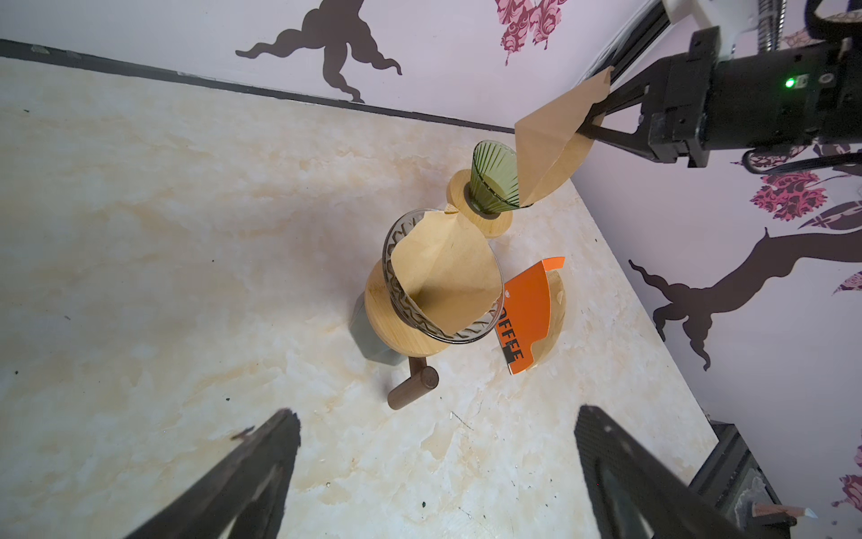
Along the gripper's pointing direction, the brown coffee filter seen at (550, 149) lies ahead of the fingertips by 247 millimeters.
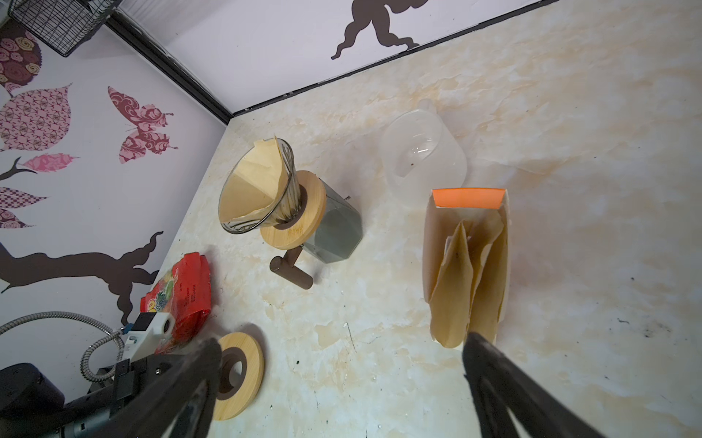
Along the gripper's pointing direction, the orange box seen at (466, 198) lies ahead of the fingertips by 114 millimeters.
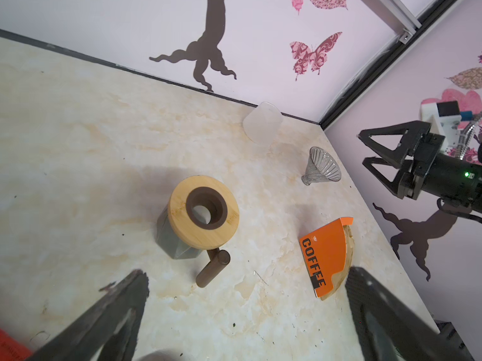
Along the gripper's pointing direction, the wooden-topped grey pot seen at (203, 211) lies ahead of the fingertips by 188 millimeters.
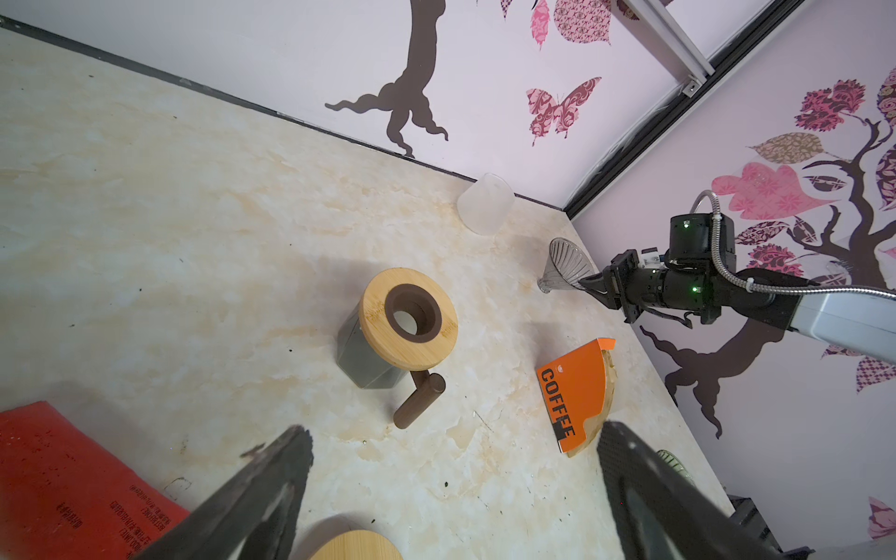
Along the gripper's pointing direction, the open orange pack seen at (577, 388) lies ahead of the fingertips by 257 millimeters.
